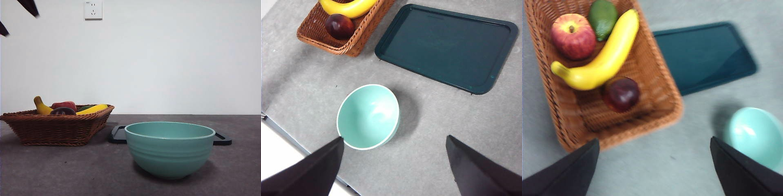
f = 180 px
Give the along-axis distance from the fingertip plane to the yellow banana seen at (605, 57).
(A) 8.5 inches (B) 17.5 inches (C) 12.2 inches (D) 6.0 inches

A

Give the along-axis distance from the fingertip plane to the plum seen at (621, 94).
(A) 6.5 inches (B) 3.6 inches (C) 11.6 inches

A

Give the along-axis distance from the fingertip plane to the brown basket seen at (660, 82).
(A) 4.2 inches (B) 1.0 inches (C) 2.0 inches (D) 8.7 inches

D

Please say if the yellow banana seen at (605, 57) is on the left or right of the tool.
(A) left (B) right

A

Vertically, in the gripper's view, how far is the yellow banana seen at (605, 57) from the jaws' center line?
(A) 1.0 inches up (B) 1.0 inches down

A

